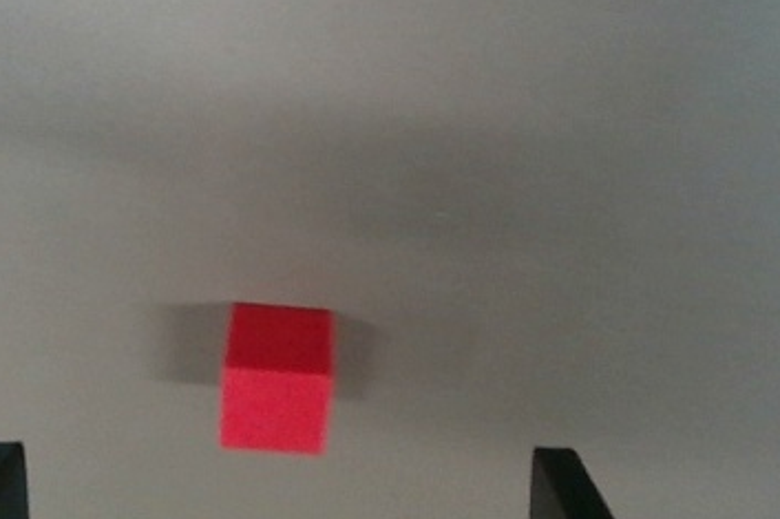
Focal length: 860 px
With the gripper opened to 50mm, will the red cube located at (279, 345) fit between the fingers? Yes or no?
Yes
